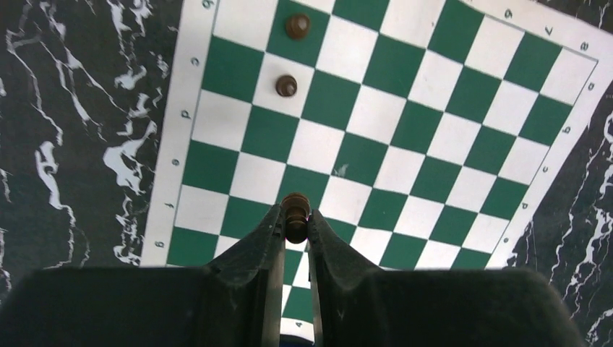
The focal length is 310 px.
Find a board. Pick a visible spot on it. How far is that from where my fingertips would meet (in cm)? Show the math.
Where the fingertips would meet: at (295, 213), depth ~ 14.9 cm
Board: at (422, 134), depth ~ 25.1 cm
Ahead = object depth - fingertip depth = 25.1 - 14.9 = 10.2 cm
Right of the fingertips ~ 10.0 cm
Down from the fingertips ~ -5.2 cm
Distance = sqrt(ahead**2 + right**2 + down**2) = sqrt(10.2**2 + 10.0**2 + (-5.2)**2) = 15.2 cm
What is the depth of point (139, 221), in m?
0.247
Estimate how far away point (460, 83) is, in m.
0.241
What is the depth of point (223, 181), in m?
0.244
